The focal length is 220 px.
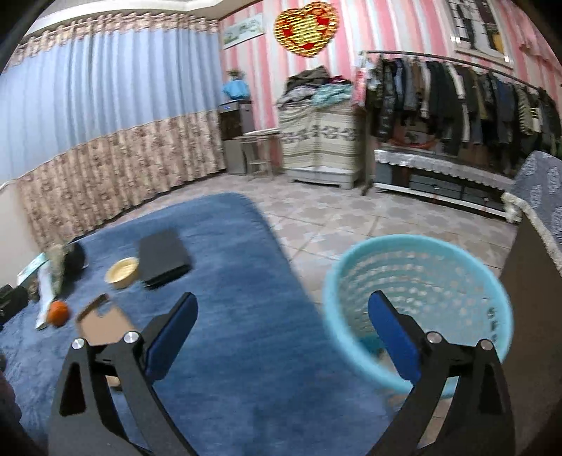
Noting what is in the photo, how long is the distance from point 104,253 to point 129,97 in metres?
2.460

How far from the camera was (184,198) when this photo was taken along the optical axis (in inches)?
89.65

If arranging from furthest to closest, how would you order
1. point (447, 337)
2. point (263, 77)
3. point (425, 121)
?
point (263, 77), point (425, 121), point (447, 337)

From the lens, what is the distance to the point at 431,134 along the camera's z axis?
5.195 feet

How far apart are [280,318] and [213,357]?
80mm

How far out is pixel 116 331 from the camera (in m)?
0.185

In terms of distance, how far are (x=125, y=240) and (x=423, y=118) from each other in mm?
2060

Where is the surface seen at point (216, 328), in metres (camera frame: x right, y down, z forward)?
(-0.068, 0.101, 0.201)

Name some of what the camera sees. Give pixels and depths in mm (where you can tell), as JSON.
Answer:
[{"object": "orange", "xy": [58, 313]}, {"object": "tiled floor", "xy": [334, 217], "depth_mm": 1509}, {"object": "turquoise basket", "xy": [418, 246], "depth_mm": 296}]

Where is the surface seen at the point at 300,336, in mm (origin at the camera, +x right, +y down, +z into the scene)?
(18, 101, 189)

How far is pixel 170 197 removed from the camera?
2351 mm

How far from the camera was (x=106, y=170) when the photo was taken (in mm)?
1728

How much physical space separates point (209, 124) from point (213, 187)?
39.78 inches

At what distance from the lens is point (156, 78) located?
71.83 inches

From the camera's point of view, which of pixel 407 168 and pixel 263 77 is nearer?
pixel 407 168

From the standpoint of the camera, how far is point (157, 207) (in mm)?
2087

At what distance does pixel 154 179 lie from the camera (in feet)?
7.575
